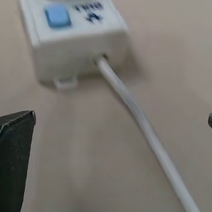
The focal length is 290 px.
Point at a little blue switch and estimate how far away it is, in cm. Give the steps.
Pixel: (57, 17)
Endpoints: (46, 20), (68, 13)
Size in pixels = √((68 − 46)² + (20 − 13)²) = 23 px
Physical size ≈ 1.4 cm
Depth = focal length × physical size / size in pixels = 290 × 1.4 / 23 = 17.7 cm
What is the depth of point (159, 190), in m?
0.148
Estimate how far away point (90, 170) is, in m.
0.153
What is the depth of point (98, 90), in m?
0.192
